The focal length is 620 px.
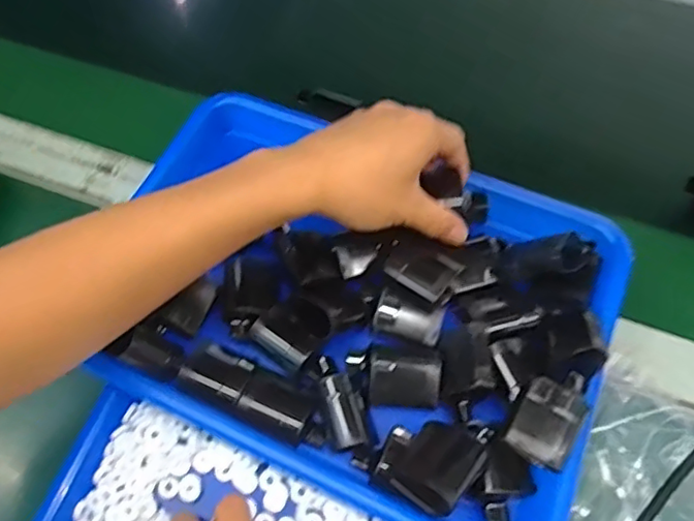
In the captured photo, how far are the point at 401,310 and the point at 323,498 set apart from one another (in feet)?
0.420

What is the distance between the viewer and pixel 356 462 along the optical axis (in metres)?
0.364

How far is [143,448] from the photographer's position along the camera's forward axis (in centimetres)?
38.8

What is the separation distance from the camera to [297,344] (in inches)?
14.89

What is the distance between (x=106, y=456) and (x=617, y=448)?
1.053 ft

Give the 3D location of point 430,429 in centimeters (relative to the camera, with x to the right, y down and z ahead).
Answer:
(4.6, 9.8, 36.6)

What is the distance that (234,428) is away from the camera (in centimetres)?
36.6

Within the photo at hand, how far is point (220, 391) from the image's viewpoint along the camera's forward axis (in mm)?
371

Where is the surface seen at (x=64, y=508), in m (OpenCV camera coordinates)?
(-0.175, 0.153, 0.359)

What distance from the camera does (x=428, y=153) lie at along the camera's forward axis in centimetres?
39.2

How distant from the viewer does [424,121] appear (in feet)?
1.248

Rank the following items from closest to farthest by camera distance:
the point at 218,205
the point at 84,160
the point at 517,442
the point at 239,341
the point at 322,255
the point at 218,205 < the point at 517,442 < the point at 239,341 < the point at 322,255 < the point at 84,160

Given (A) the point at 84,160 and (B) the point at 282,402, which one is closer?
(B) the point at 282,402

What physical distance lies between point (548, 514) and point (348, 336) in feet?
0.490

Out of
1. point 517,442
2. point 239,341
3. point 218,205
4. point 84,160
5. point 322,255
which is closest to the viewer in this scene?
point 218,205

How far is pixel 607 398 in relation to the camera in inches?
17.15

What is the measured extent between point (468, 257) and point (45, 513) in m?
0.317

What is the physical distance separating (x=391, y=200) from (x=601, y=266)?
0.543 ft

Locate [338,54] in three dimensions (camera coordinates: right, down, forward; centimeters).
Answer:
(-2.6, -46.6, 141.0)

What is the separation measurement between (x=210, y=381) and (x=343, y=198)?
139mm

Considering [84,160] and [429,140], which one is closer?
[429,140]

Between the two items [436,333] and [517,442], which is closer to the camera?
[517,442]

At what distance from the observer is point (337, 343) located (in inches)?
15.60
